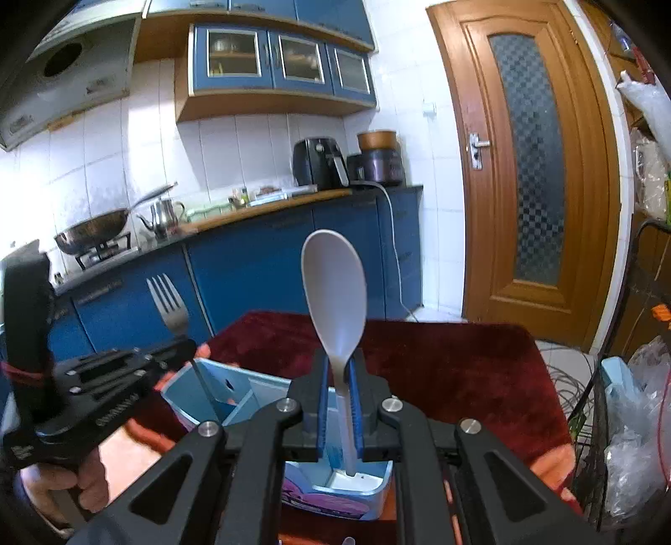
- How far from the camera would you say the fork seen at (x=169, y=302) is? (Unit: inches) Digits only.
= 7.1
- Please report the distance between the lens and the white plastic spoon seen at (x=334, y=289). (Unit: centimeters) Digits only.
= 11.9
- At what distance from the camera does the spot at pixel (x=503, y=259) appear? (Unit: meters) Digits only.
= 1.080
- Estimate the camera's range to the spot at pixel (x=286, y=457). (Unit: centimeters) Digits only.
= 6.6
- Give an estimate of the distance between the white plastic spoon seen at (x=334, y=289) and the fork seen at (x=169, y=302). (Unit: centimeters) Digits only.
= 15.1
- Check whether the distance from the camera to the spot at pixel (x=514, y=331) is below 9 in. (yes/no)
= No
